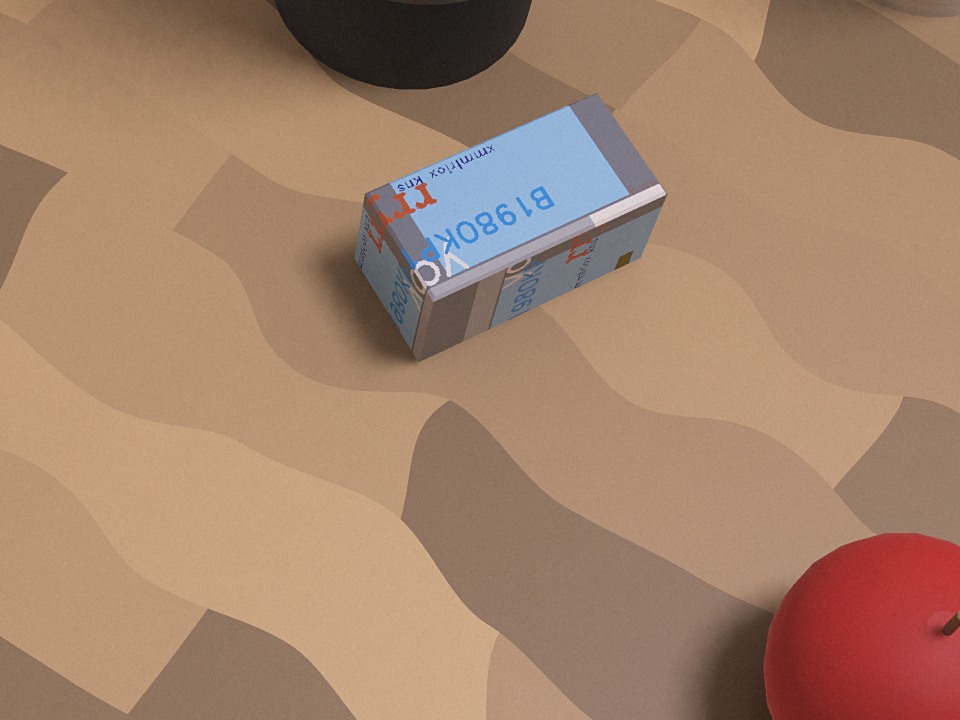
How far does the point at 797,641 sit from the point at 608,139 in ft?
0.471

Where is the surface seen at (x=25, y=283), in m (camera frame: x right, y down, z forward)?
(-0.118, -0.020, 0.528)

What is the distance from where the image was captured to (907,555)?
1.529ft

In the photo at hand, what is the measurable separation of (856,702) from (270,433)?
0.163 meters

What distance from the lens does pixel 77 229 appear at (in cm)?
53.7

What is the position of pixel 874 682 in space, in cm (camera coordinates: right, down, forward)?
(8.7, 7.2, 45.1)

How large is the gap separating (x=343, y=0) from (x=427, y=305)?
0.302 feet

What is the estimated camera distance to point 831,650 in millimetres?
457

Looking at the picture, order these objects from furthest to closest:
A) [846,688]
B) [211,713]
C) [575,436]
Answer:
[575,436] > [211,713] > [846,688]

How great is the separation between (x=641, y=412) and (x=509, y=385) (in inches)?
1.40

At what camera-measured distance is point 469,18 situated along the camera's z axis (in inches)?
21.52

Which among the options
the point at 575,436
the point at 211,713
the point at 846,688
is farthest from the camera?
the point at 575,436

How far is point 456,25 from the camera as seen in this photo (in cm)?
54.7

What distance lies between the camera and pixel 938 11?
1.985 ft

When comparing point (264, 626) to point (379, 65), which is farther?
point (379, 65)

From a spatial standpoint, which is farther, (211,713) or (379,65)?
(379,65)

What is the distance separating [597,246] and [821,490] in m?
0.087

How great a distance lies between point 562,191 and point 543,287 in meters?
0.028

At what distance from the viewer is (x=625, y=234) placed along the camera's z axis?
0.534 m

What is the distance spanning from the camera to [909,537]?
475 millimetres

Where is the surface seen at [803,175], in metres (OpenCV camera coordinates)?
(0.092, -0.052, 0.576)

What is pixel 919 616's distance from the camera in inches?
17.88
